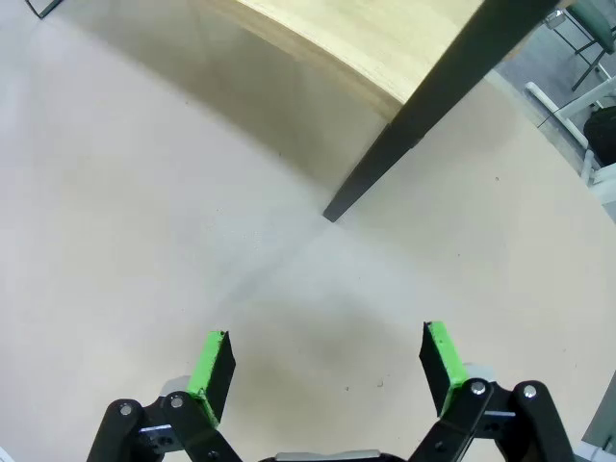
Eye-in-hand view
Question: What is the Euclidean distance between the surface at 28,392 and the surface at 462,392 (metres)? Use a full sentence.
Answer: The surface at 28,392 and the surface at 462,392 are 0.333 m apart.

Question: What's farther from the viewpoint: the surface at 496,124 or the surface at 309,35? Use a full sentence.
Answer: Of the surface at 496,124 and the surface at 309,35, the more distant from the viewpoint is the surface at 496,124.

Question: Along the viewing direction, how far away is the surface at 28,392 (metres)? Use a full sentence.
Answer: Along the camera's viewing axis, the surface at 28,392 is 0.211 m out.

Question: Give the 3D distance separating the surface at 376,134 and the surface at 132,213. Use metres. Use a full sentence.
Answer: Going straight from the surface at 376,134 to the surface at 132,213 covers 0.206 m.

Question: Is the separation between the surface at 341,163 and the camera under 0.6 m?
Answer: yes

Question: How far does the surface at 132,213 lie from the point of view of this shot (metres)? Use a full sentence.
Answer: In this image, the depth of the surface at 132,213 is roughly 0.244 m.

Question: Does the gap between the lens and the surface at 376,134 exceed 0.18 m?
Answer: yes

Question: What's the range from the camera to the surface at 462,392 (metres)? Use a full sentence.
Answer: The distance between the lens and the surface at 462,392 is 0.089 m.

